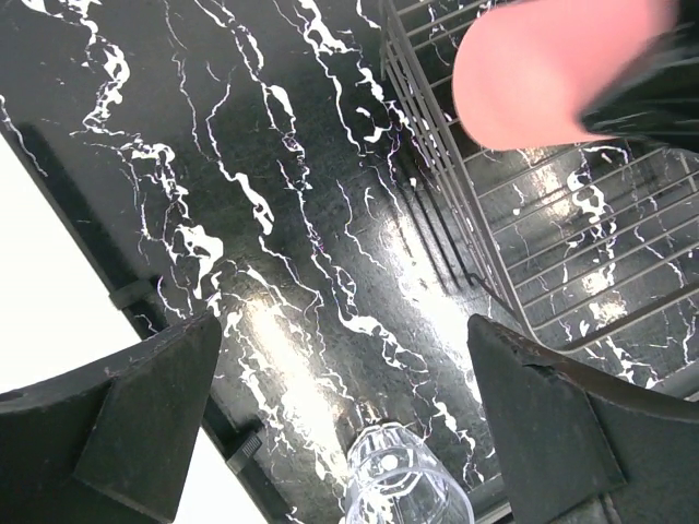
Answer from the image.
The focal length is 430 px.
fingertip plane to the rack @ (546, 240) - 167mm
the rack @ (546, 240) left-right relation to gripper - right
